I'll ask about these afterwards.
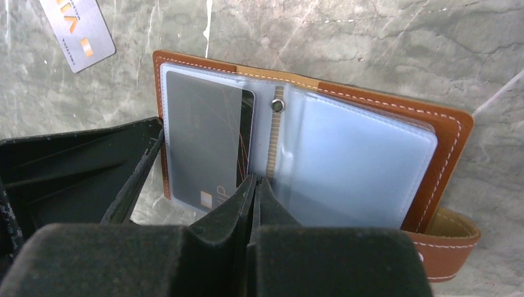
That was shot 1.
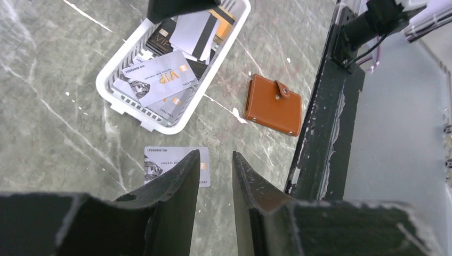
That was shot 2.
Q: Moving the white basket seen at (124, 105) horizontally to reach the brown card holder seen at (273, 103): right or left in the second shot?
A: Right
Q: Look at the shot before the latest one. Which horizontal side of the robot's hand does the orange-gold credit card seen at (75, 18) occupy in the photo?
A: Left
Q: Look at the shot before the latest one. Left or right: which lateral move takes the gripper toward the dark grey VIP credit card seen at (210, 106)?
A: Left
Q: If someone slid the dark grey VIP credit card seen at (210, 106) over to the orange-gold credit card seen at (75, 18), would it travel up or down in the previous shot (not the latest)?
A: Up
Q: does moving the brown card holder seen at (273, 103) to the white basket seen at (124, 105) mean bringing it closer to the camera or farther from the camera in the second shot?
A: Closer
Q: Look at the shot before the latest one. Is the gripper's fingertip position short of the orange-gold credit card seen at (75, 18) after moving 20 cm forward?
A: No
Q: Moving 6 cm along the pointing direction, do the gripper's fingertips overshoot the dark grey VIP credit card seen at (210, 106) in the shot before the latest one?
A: Yes
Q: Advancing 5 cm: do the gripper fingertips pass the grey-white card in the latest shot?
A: No
